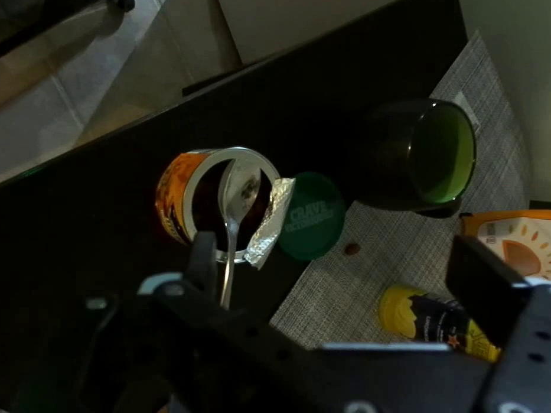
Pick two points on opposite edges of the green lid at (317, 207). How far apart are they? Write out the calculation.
Physical span ≈ 8.7 cm
Endpoints: (302, 260), (326, 176)
Span in pixels = sqrt((326 - 302)^2 + (260 - 176)^2) = 87 px
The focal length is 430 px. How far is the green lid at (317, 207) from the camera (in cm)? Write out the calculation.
Distance = focal length * physical span / span in pixels = 430 * 8.7 / 87 = 43.0 cm
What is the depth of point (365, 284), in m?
0.484
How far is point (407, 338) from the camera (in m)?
0.466
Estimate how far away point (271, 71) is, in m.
0.397
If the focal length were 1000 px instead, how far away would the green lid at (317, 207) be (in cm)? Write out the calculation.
Distance = focal length * physical span / span in pixels = 1000 * 8.7 / 87 = 100.0 cm
